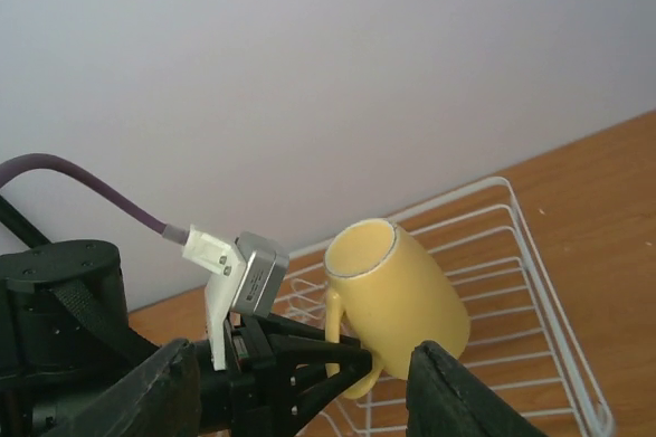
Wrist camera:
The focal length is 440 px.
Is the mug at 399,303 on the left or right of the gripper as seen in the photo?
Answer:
In the photo, the mug at 399,303 is found to the right of the gripper.
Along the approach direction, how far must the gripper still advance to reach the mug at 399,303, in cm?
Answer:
The approach-axis offset between the TCP and the mug at 399,303 is 15.3 cm.
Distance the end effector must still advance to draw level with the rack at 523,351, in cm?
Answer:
Looking down the gripper's axis, the fingertips are behind the rack at 523,351 by 25.7 cm.
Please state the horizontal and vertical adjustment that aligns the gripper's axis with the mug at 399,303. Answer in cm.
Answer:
Aligning the claw with the mug at 399,303 in the tool frame takes 6.2 cm to the right and 11.4 cm down.
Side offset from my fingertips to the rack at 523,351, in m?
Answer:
The lateral move that lines the hand up with the rack at 523,351 is 0.225 m to the right.
